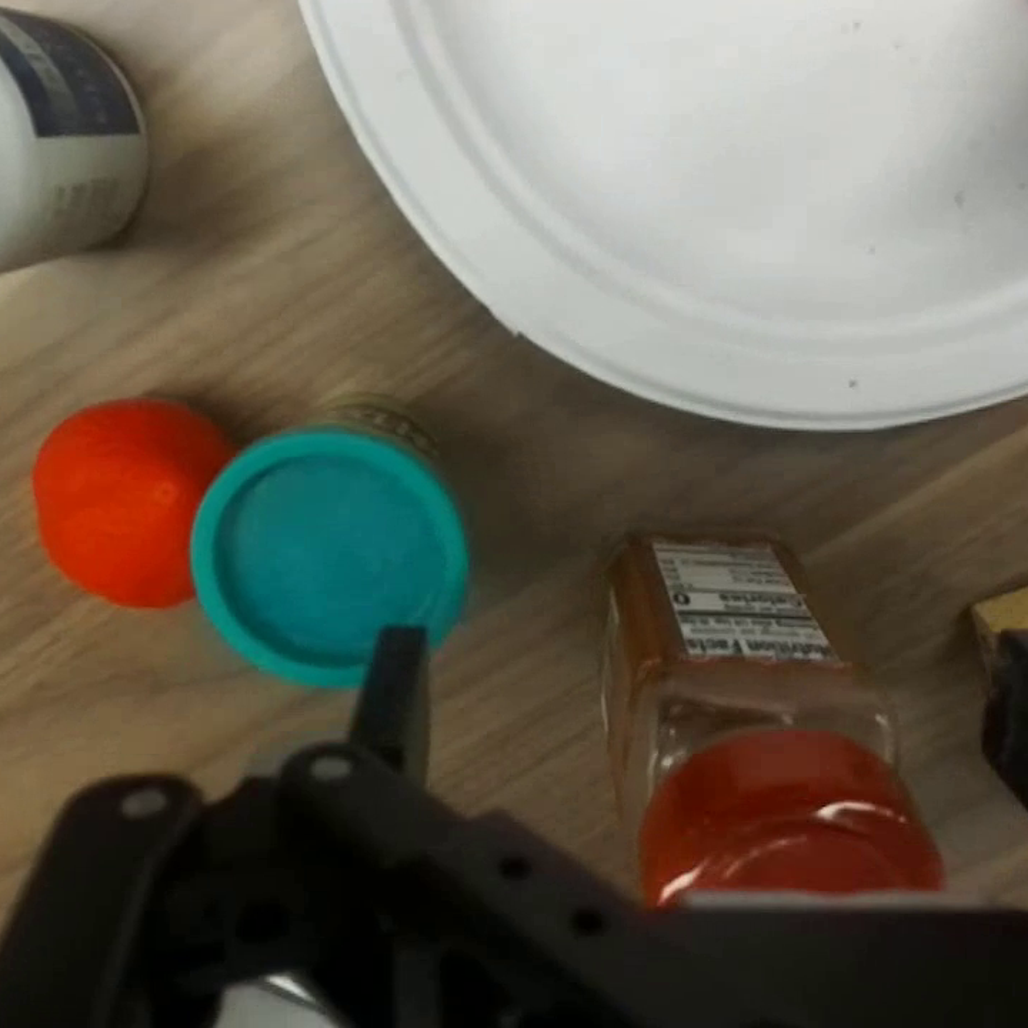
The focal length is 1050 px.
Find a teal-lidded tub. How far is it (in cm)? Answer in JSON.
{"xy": [331, 553], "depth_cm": 19.4}
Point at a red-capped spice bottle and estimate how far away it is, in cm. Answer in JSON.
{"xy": [738, 670], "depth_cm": 17.7}
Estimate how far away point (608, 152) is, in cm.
21.4
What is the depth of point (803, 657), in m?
0.18
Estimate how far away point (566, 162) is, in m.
0.21
